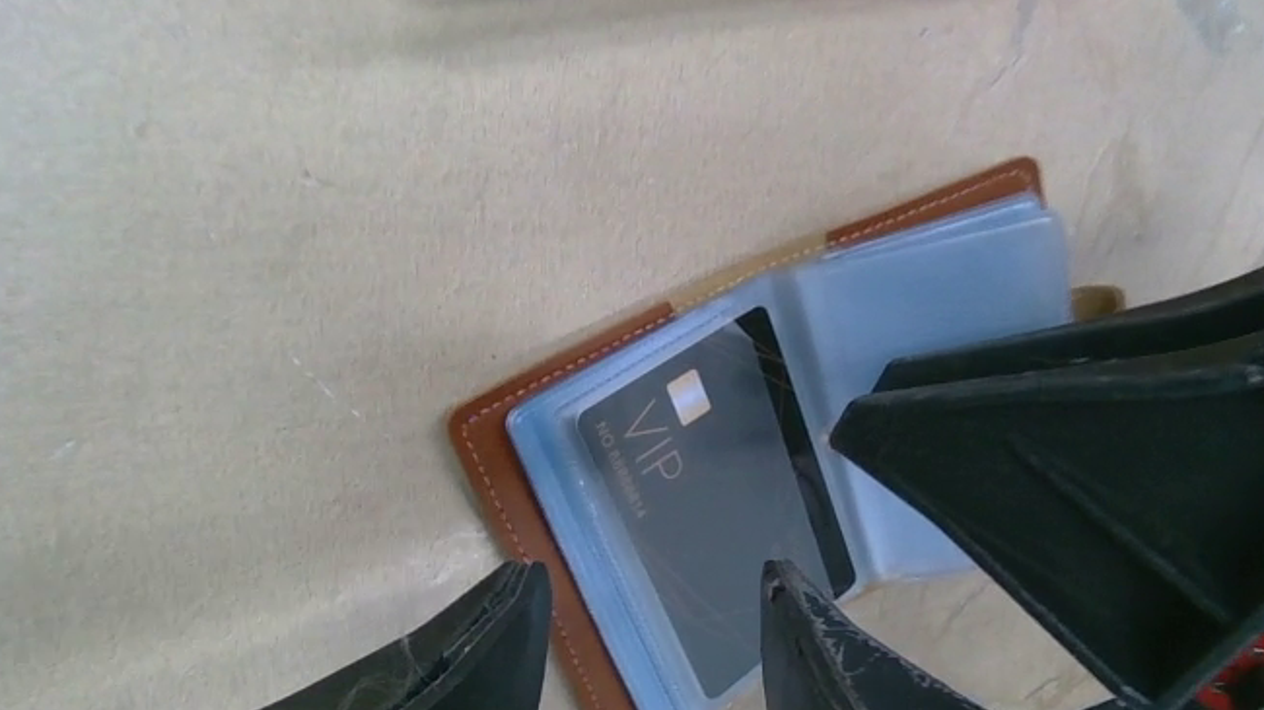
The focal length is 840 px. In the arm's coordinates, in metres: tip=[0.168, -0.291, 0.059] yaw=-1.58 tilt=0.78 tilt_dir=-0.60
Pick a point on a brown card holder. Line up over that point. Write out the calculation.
Brown card holder: at (479, 434)
Spot straight below the gripper: (566, 516)
Gap right in the picture ≈ -0.017 m
Gap up in the picture ≈ 0.020 m
Picture right, in the arm's axes = (cos(yaw), sin(yaw)) = (cos(-1.58), sin(-1.58)) = (-0.009, -1.000)
Picture up, in the arm's axes = (-sin(yaw), cos(yaw)) = (1.000, -0.009)
Move = gap right · picture right + gap up · picture up = -0.017 · (-0.009, -1.000) + 0.020 · (1.000, -0.009) = (0.020, 0.017) m
New position = tip + move = (0.168, -0.291) + (0.020, 0.017) = (0.188, -0.274) m
Length of the move = √(0.020² + 0.017²) = 0.026 m
Already lined up (within 0.02 m)? 0.026 ≥ 0.02, so no
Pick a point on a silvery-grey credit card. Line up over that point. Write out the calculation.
Silvery-grey credit card: at (697, 434)
Spot straight below the gripper: (566, 516)
Gap right in the picture ≈ 0.031 m
Gap up in the picture ≈ 0.016 m
Picture right, in the arm's axes = (cos(yaw), sin(yaw)) = (cos(-1.58), sin(-1.58)) = (-0.009, -1.000)
Picture up, in the arm's axes = (-sin(yaw), cos(yaw)) = (1.000, -0.009)
Move = gap right · picture right + gap up · picture up = 0.031 · (-0.009, -1.000) + 0.016 · (1.000, -0.009) = (0.016, -0.031) m
New position = tip + move = (0.168, -0.291) + (0.016, -0.031) = (0.184, -0.322) m
Length of the move = √(0.016² + (-0.031)²) = 0.035 m
Already lined up (within 0.02 m)? 0.035 ≥ 0.02, so no
